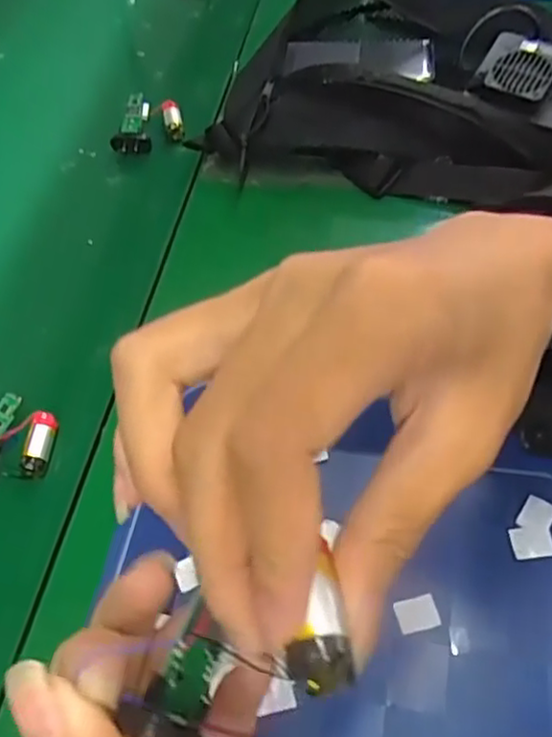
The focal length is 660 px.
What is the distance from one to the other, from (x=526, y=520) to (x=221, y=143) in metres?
0.351

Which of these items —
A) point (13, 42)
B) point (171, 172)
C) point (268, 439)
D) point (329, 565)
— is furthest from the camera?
point (13, 42)

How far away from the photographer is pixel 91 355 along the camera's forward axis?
0.449m

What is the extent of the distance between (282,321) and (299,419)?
0.091ft

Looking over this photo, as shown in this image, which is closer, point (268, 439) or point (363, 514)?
point (268, 439)

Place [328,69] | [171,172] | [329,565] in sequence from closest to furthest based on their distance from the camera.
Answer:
1. [329,565]
2. [328,69]
3. [171,172]

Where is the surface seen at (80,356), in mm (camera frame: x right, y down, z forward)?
(-133, -9, 449)

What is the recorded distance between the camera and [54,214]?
51.5 cm

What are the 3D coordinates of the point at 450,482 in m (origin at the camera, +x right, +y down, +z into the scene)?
(0.044, 0.029, 0.168)

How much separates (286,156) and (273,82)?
0.054 m

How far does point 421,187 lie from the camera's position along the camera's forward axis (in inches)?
18.93

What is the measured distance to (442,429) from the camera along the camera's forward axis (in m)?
0.168

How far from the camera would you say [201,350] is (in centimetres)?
16.3

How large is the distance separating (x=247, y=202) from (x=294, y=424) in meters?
0.414

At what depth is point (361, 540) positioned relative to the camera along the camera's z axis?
0.162 m

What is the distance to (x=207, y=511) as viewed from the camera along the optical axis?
0.146m

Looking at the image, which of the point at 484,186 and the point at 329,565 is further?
the point at 484,186

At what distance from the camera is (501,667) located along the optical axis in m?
0.314

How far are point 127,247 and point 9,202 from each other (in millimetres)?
116

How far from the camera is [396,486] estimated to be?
165 mm

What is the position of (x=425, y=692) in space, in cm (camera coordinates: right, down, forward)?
(6.8, 14.9, 30.9)

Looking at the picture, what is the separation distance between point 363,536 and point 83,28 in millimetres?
812

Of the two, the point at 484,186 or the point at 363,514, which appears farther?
the point at 484,186
